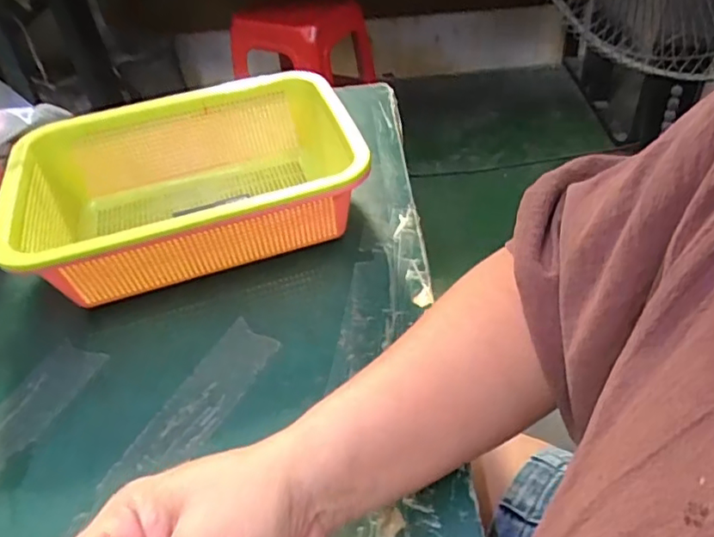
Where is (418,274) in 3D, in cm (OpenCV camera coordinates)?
(4.7, 0.5, 45.1)

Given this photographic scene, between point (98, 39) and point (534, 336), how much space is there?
188.6 cm

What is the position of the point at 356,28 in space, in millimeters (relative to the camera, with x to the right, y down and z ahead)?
(0, -670, 1647)

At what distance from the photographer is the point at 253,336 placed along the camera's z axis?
42.5 centimetres

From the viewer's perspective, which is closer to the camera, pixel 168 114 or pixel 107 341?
pixel 107 341

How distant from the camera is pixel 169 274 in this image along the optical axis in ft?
1.494

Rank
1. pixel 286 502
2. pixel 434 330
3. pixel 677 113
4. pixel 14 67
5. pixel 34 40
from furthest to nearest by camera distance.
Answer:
pixel 34 40 > pixel 14 67 > pixel 677 113 > pixel 434 330 > pixel 286 502

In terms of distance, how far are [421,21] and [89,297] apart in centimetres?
175.4

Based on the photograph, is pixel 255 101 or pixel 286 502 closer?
pixel 286 502

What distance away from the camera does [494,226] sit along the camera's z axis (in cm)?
154.0

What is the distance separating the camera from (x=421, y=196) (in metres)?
1.504

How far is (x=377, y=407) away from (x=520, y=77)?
2178mm

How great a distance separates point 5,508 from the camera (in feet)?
1.158

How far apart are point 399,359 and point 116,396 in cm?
20.9

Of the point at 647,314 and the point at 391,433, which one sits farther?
the point at 391,433

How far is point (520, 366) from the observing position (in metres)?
0.300

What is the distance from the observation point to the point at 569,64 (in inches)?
79.42

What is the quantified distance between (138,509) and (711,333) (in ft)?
0.706

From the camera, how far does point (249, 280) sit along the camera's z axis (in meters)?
0.462

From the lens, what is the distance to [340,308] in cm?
43.5

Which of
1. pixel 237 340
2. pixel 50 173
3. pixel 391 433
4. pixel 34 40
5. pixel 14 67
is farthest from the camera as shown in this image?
pixel 34 40

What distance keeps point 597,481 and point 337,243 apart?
12.38 inches

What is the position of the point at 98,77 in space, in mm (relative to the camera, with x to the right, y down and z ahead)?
(-810, -599, 1900)
